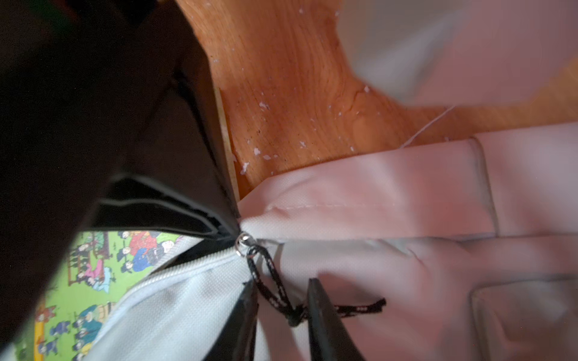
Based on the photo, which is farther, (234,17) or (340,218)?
(234,17)

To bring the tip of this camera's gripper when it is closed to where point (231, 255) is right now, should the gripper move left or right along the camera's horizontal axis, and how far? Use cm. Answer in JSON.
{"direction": "left", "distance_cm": 2.5}

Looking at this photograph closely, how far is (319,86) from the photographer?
0.490 feet

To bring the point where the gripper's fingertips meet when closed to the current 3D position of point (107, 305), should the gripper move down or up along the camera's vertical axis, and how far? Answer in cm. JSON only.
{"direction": "down", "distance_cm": 2.1}

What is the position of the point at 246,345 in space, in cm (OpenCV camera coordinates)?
(-1.2, 5.5, 7.0)

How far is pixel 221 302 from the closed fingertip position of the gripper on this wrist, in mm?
29

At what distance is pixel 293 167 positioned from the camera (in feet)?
0.457

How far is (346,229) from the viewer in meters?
0.104

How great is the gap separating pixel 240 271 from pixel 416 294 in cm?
9.0

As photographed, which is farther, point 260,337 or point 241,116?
point 241,116

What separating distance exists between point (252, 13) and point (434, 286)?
210mm

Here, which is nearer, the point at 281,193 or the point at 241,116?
the point at 281,193

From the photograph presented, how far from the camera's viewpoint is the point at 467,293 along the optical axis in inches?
4.19

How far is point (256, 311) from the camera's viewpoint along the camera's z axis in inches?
3.73

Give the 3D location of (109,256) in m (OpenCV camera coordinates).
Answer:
(-0.105, 0.047, 0.123)

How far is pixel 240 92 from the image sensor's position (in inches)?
5.92

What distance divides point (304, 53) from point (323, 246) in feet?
0.428

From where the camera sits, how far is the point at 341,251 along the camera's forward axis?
0.105m

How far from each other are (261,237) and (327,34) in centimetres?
14.9

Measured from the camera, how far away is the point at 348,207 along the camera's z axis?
0.109 meters

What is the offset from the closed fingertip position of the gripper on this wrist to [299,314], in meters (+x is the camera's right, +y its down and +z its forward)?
(0.009, 0.012, 0.003)

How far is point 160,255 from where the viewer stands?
12.2 cm

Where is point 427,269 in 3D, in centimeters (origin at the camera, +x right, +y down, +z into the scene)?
(7.6, 4.7, 10.5)

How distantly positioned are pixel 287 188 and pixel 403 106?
4.04 inches

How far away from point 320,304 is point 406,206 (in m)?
0.069
